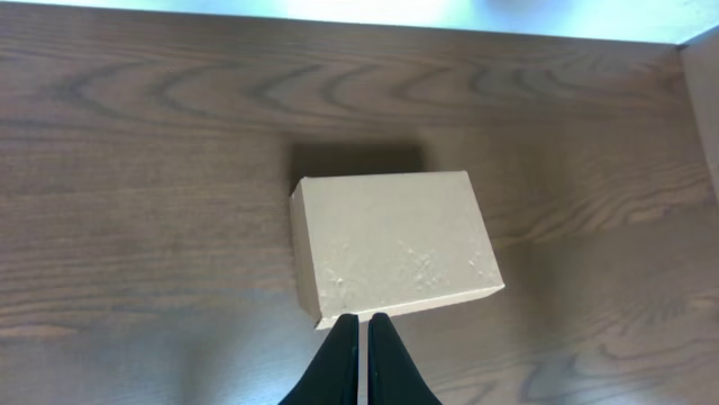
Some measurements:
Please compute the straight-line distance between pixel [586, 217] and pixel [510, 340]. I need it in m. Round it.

0.26 m

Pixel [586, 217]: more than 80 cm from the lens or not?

no

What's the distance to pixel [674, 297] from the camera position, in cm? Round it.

65 cm

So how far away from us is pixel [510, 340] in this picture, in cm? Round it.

53 cm

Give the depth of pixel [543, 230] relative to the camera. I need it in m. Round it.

0.58 m

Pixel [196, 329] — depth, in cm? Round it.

40 cm

